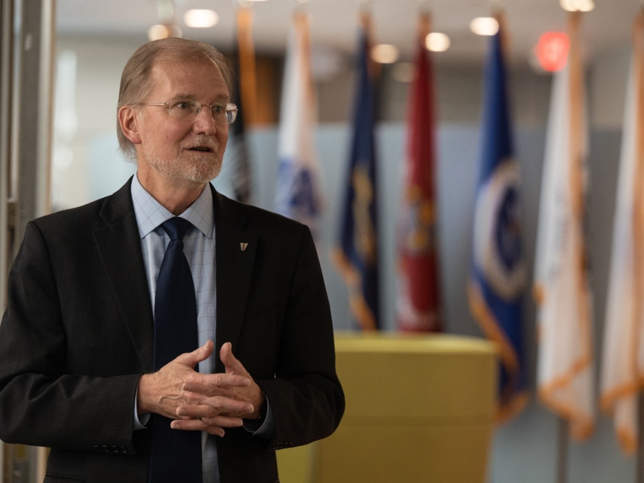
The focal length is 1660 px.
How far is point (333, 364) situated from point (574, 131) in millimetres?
6755

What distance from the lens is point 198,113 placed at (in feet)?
10.7

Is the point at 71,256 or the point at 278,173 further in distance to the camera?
the point at 278,173

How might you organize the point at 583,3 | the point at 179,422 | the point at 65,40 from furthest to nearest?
the point at 65,40
the point at 583,3
the point at 179,422

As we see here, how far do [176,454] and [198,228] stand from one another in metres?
0.50

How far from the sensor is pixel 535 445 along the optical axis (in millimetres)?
10465

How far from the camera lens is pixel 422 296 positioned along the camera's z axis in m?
10.2

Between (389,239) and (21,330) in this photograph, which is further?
(389,239)

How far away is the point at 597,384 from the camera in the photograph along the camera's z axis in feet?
34.9

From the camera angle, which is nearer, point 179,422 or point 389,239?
point 179,422

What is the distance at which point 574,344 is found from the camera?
986 cm

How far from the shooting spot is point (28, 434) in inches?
119

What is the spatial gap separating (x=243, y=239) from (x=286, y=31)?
45.4ft

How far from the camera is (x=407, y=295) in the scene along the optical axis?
10.3 m

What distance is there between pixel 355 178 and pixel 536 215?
1229mm

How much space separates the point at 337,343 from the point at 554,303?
2.62 metres

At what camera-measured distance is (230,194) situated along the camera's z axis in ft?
35.0

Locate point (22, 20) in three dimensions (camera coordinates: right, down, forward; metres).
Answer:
(-0.79, -0.58, 4.39)

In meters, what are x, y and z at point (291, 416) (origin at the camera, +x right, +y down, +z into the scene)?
(-0.06, 0.33, 3.12)

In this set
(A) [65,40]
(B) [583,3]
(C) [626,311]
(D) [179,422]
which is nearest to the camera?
(D) [179,422]

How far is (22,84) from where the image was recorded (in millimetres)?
4384

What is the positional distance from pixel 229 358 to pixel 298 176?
773 cm

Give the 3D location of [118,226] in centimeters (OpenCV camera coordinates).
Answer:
(-40, -3, 331)
